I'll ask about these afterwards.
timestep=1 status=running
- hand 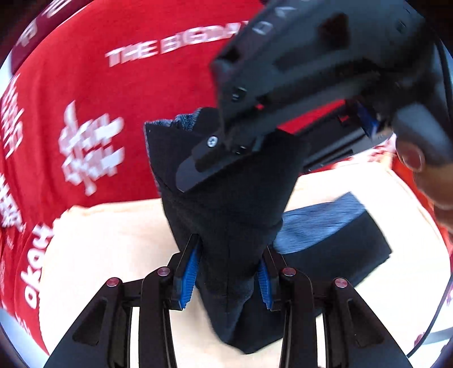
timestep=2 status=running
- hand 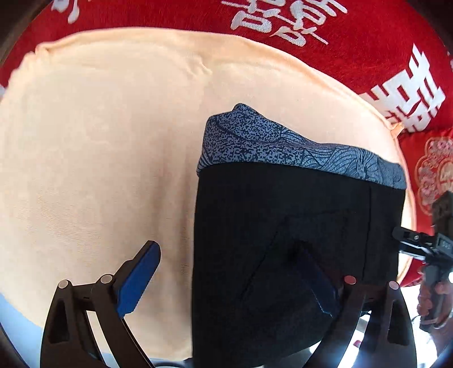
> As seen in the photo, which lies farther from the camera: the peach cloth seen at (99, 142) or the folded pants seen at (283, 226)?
The peach cloth.
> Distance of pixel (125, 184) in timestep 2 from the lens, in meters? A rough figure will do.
0.15m.
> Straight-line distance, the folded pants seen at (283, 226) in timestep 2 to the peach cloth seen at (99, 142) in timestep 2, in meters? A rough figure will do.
0.19m.
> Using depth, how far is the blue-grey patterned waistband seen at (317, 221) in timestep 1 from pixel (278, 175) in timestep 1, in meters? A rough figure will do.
0.25m.
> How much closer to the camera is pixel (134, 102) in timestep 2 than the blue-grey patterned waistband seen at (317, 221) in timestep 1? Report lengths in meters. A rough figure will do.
0.12m.
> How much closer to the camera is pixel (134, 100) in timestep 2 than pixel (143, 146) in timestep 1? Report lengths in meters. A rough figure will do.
0.13m.
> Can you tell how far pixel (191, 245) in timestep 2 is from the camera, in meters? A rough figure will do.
0.16m.
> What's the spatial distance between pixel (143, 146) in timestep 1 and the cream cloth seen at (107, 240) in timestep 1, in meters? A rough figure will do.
0.21m.
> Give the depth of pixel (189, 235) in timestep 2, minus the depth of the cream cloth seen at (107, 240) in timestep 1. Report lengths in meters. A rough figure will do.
-0.12m.
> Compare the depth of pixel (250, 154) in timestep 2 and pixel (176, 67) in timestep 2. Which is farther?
Pixel (176, 67) in timestep 2.
